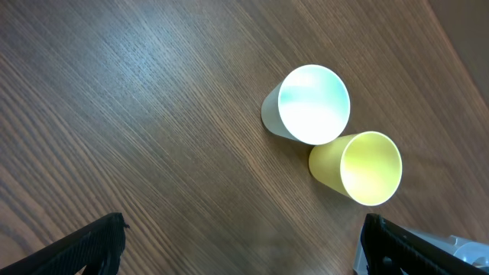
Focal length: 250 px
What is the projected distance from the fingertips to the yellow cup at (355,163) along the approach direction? 0.194m
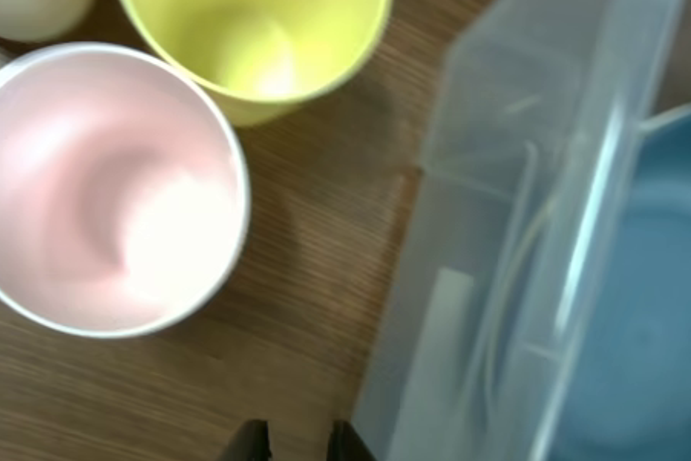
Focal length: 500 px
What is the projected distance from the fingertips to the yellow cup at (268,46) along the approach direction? 0.169m
